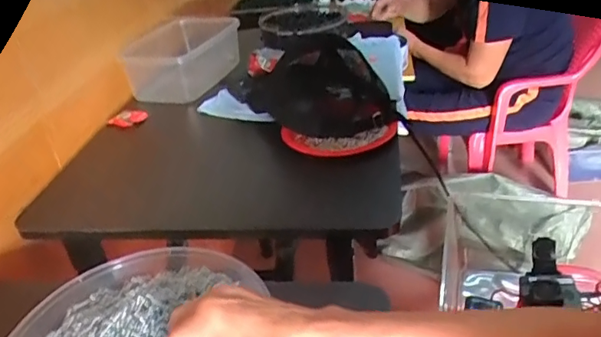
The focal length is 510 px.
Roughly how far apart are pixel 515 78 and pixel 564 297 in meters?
0.868

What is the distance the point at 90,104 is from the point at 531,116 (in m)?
1.243

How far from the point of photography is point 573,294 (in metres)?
0.767

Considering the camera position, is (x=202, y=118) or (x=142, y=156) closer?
(x=202, y=118)

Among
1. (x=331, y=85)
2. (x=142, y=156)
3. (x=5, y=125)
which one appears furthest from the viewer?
(x=142, y=156)

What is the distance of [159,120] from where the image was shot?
968 millimetres

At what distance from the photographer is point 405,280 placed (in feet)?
5.036

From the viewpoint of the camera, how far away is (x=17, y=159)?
0.750m

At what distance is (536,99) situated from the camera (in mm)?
1512

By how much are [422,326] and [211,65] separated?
87.5 centimetres

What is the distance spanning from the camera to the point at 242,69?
2.852 ft

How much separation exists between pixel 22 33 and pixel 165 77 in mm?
252

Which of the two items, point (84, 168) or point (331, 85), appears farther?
point (84, 168)

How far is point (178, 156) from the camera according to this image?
100.7 cm

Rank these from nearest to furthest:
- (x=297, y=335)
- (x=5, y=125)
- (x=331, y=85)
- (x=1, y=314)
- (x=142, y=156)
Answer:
1. (x=297, y=335)
2. (x=1, y=314)
3. (x=5, y=125)
4. (x=331, y=85)
5. (x=142, y=156)

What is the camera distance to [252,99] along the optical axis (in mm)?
856

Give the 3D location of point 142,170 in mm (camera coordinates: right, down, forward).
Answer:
(-318, 4, 1037)

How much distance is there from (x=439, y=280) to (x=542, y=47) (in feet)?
2.470

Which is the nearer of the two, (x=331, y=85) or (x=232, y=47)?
(x=331, y=85)

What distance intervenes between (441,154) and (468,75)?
646 millimetres

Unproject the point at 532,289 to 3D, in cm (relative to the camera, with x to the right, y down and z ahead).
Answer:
(35.4, 18.6, 78.5)

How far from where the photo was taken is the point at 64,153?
2.714 feet

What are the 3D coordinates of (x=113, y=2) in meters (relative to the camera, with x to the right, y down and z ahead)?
(-0.329, -0.292, 0.905)
